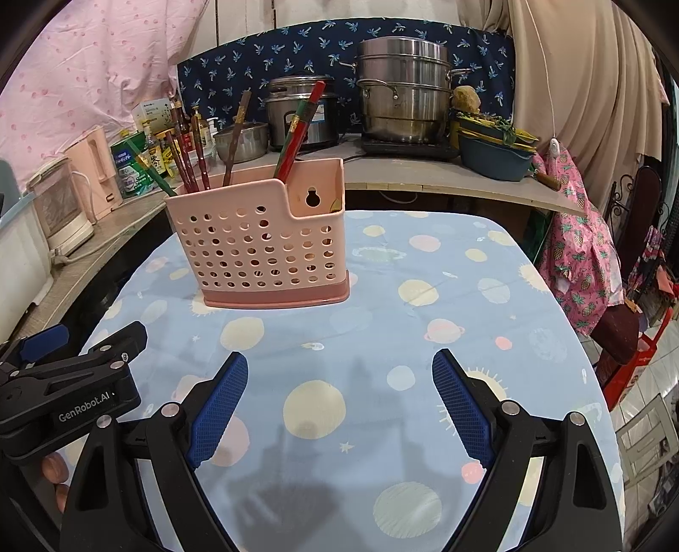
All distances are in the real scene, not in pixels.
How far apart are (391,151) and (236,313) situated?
23.66 inches

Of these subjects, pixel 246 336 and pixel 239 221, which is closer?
pixel 239 221

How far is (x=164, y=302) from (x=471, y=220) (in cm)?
53.5

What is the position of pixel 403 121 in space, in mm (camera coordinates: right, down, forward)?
(171, -419, 613)

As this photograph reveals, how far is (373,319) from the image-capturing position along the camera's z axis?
273mm

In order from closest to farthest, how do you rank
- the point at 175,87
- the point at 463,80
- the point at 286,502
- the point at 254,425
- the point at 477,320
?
the point at 286,502 → the point at 254,425 → the point at 477,320 → the point at 463,80 → the point at 175,87

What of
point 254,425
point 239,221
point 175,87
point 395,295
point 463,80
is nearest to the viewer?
point 254,425

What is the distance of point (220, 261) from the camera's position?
0.264 m

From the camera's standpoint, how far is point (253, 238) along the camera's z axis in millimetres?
245

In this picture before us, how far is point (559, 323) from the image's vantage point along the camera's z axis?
0.779 feet

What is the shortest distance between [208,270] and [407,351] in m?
0.230

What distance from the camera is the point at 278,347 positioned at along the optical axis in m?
0.250

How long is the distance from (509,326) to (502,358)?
0.157 ft

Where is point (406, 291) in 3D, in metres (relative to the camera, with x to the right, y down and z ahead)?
(0.079, 0.017, 0.303)

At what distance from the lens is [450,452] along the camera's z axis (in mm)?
157

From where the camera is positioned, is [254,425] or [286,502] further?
[254,425]

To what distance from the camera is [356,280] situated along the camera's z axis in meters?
0.324

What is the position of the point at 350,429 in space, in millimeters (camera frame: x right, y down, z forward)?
(9, 121, 183)

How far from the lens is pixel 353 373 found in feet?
0.734

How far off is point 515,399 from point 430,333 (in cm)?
11.2

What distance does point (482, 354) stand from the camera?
0.224 meters

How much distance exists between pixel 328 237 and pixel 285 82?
27.46 inches

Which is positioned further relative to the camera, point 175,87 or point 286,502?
point 175,87
